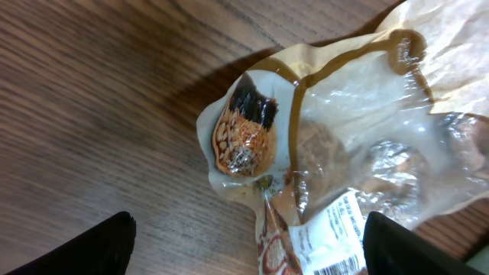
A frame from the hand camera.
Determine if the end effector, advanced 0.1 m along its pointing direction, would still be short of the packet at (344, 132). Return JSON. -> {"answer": false}
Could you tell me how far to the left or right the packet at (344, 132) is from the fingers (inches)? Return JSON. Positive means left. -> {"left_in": -2.1}
